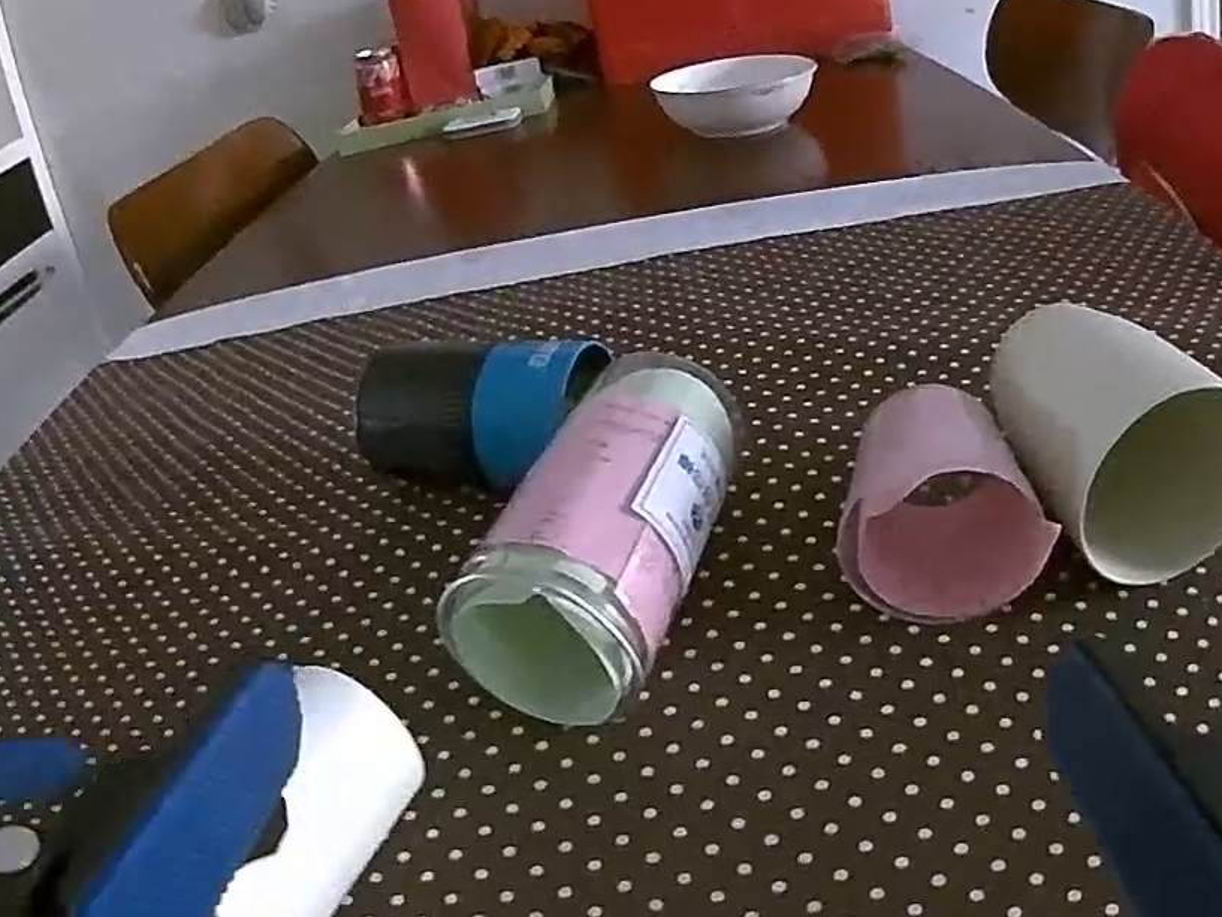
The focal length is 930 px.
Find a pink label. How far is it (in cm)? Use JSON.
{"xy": [591, 548], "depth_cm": 27.7}
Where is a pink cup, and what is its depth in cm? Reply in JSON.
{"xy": [943, 525], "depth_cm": 30.8}
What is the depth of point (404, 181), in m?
0.963
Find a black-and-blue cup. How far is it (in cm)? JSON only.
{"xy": [471, 413], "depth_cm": 38.4}
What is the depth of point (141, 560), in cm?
41.0
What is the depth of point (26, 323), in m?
1.359
